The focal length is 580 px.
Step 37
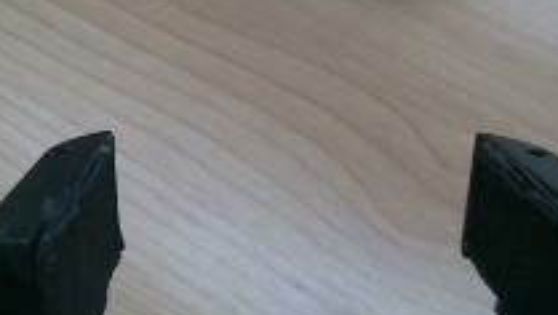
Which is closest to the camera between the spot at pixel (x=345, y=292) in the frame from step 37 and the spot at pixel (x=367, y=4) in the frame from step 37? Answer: The spot at pixel (x=345, y=292) in the frame from step 37
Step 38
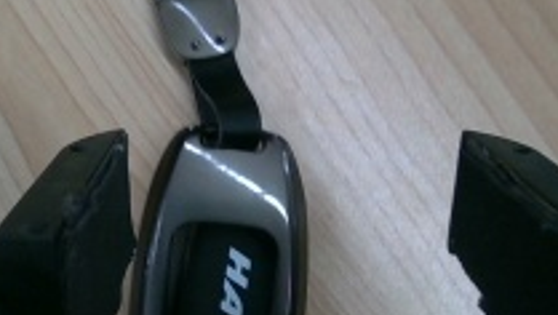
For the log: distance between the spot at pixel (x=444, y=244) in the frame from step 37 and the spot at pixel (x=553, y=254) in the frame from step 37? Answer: 88 mm
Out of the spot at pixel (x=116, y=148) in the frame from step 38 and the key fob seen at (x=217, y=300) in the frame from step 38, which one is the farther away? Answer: The key fob seen at (x=217, y=300) in the frame from step 38
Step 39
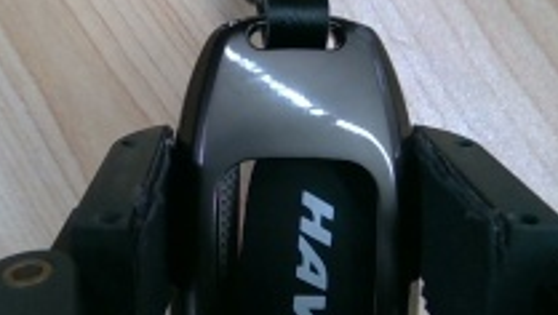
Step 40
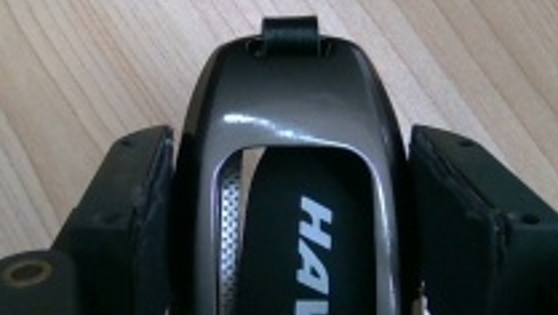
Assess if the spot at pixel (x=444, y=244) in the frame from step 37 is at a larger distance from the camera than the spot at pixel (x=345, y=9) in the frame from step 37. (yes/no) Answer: No
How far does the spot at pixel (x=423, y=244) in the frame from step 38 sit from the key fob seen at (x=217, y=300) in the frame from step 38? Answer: 59 mm
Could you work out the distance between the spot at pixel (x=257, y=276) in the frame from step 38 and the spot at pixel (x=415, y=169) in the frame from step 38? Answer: 54 mm
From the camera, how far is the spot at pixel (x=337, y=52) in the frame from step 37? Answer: 194 mm
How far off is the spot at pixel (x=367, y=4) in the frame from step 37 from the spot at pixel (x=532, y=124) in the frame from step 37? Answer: 67 mm
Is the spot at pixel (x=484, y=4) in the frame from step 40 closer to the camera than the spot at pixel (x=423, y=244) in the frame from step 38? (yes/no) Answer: No
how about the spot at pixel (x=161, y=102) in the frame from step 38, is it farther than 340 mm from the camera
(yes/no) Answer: No
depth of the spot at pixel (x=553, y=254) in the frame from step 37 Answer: 78 mm
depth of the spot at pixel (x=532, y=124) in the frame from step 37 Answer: 184 mm
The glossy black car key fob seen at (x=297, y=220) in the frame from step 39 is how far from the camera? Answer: 84 mm
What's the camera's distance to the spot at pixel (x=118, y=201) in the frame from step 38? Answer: 90 mm
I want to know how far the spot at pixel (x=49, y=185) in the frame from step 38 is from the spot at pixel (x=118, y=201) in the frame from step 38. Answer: 13 mm
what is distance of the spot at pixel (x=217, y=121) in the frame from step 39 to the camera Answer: 86 mm
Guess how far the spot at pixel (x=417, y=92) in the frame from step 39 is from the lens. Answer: 149 mm
